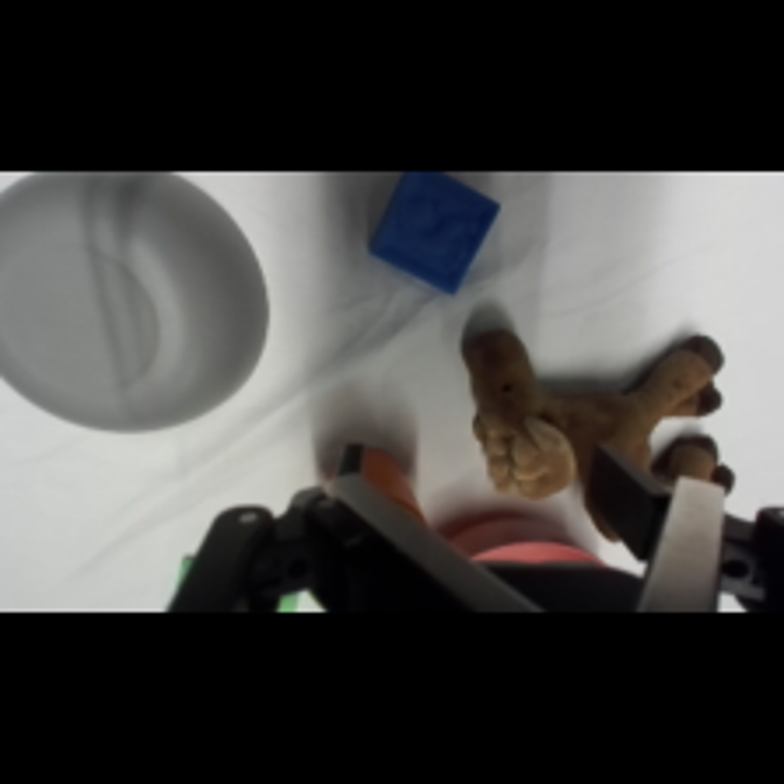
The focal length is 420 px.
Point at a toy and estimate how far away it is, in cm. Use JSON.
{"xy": [579, 421], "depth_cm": 28.5}
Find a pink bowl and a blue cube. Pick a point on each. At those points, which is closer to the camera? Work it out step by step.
Pink bowl: at (509, 526), depth ≈ 33.2 cm
Blue cube: at (432, 229), depth ≈ 23.9 cm
Comparison: 23.9 < 33.2
Closer: blue cube
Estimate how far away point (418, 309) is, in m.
0.30
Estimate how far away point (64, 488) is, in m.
0.33
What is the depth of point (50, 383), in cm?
24.1
